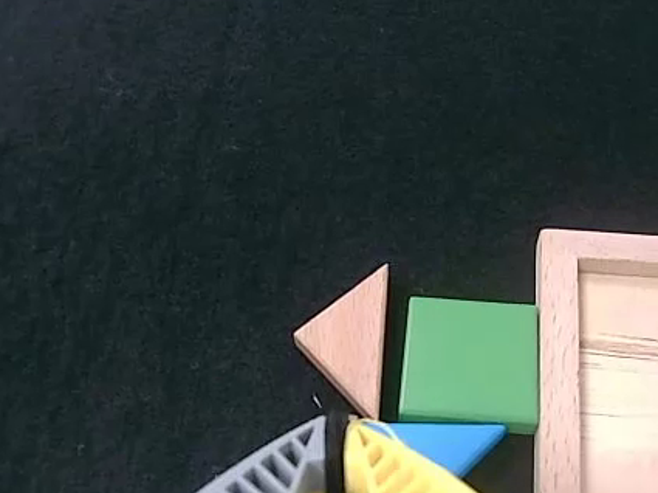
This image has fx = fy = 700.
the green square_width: 0.035 metres
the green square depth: 0.186 metres
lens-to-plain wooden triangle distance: 0.190 metres
